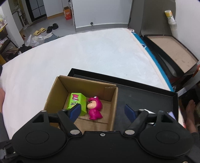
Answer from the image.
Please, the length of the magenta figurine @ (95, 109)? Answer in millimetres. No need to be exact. 60 millimeters
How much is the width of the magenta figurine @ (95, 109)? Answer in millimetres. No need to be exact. 36 millimeters
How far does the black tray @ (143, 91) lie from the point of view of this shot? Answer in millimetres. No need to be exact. 301 millimeters
